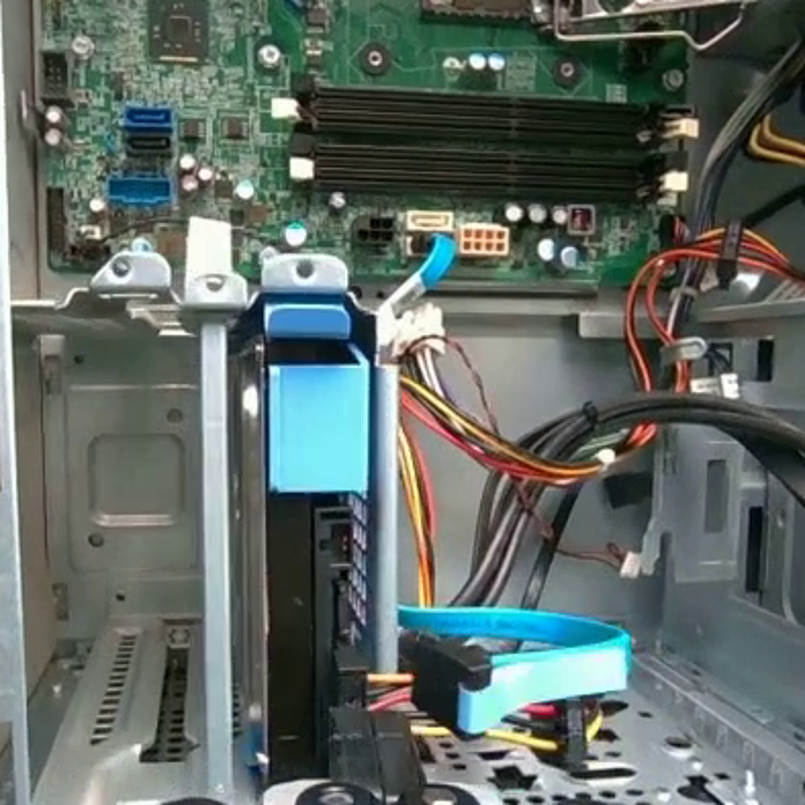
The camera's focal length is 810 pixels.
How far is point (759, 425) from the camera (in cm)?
24.6
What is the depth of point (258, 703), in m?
0.18
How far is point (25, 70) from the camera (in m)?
0.28
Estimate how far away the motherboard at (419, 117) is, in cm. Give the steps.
Physical size ~ 23.6 cm
Opposite edges: (39, 117), (681, 117)
Size in the image = 681 - 39 = 642 px
Depth = focal length * physical size / size in the image = 810 * 23.6 / 642 = 29.8 cm
